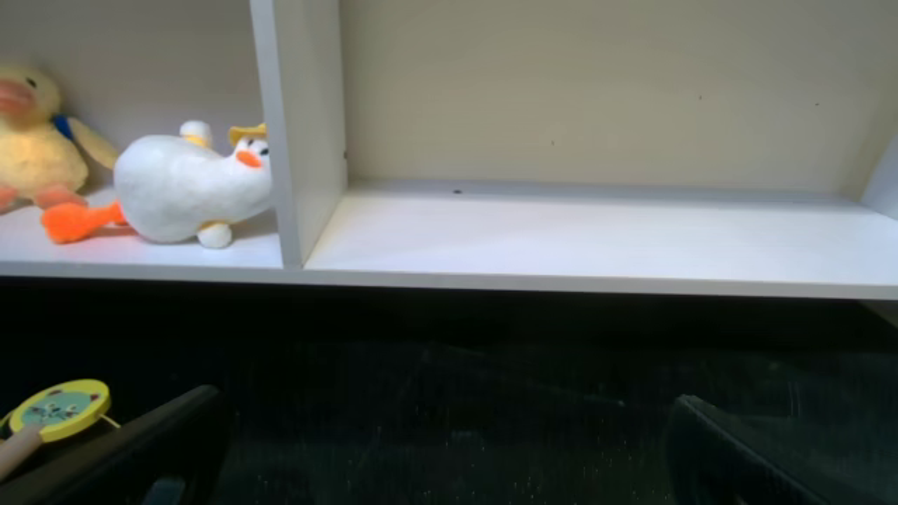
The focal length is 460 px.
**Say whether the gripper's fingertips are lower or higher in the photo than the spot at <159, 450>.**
higher

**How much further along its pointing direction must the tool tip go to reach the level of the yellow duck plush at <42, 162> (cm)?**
29

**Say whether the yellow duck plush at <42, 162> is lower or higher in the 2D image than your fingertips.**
higher

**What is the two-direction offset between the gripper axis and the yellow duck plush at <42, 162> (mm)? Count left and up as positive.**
[+341, -36]

